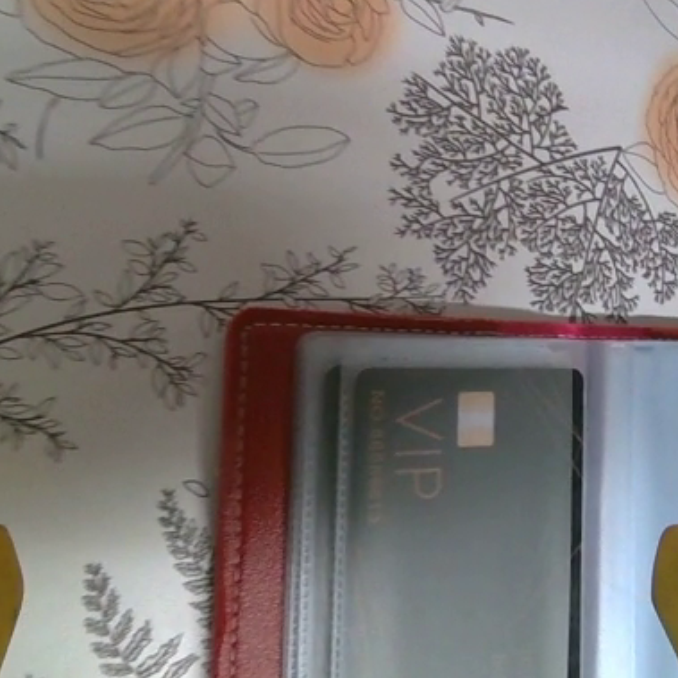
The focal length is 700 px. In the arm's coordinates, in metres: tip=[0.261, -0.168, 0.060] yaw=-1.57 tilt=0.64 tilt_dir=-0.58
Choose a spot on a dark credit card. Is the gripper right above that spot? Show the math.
Dark credit card: pixel (457, 607)
Going straight down, the gripper lands at: (272, 488)
Offset right in the picture ~ 0.041 m
Offset up in the picture ~ -0.029 m
Picture right, in the arm's axes = (cos(yaw), sin(yaw)) = (cos(-1.57), sin(-1.57)) = (0.001, -1.000)
Picture up, in the arm's axes = (-sin(yaw), cos(yaw)) = (1.000, 0.001)
Move = offset right * picture right + offset up * picture up = 0.041 * (0.001, -1.000) + (-0.029) * (1.000, 0.001) = (-0.029, -0.041) m
Target = tip + move = (0.261, -0.168) + (-0.029, -0.041) = (0.232, -0.209) m
Length of the move = sqrt((-0.029)**2 + (-0.041)**2) = 0.050 m
Lined up (within 0.02 m)? 0.050 >= 0.02, so no
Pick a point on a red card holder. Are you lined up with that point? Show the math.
Red card holder: pixel (262, 340)
Going straight down, the gripper lands at: (272, 488)
Offset right in the picture ~ -0.003 m
Offset up in the picture ~ 0.029 m
Picture right, in the arm's axes = (cos(yaw), sin(yaw)) = (cos(-1.57), sin(-1.57)) = (0.001, -1.000)
Picture up, in the arm's axes = (-sin(yaw), cos(yaw)) = (1.000, 0.001)
Move = offset right * picture right + offset up * picture up = -0.003 * (0.001, -1.000) + 0.029 * (1.000, 0.001) = (0.029, 0.003) m
Target = tip + move = (0.261, -0.168) + (0.029, 0.003) = (0.290, -0.165) m
Length of the move = sqrt(0.029**2 + 0.003**2) = 0.029 m
Lined up (within 0.02 m)? 0.029 >= 0.02, so no
